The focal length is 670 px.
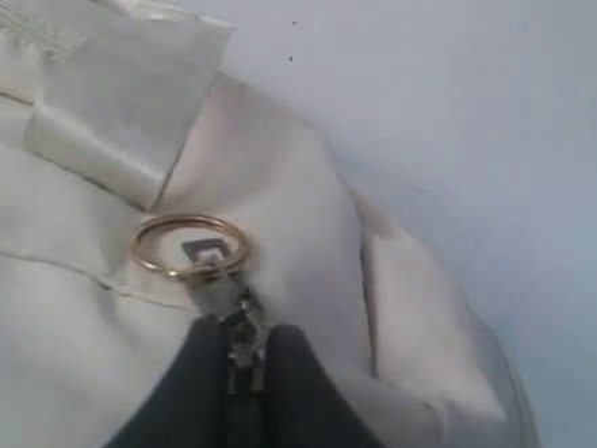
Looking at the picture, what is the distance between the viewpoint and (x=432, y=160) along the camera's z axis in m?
0.395

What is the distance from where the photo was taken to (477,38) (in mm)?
426

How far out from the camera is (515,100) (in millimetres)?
426

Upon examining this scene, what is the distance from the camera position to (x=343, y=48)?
1.274 ft

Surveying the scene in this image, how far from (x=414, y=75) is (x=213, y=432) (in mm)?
348

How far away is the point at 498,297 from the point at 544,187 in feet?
0.259

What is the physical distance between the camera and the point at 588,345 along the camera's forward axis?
408mm

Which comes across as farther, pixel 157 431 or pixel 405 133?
pixel 405 133

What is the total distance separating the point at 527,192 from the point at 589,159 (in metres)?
0.056

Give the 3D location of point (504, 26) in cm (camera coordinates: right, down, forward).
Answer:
(13.1, -12.7, 43.6)

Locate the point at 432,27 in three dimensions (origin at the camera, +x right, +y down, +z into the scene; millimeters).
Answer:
(82, -121, 415)

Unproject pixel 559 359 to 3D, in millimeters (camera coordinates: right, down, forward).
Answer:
(147, 76, 398)

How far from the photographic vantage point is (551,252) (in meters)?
0.412

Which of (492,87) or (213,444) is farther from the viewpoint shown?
(492,87)

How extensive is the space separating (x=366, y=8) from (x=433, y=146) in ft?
0.302

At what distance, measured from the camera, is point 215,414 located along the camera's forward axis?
88 mm

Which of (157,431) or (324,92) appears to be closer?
(157,431)

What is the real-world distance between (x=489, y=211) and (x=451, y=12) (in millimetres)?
127

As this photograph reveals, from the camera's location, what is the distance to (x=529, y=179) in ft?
1.370

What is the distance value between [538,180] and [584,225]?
1.57 inches

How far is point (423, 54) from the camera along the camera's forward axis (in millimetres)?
408
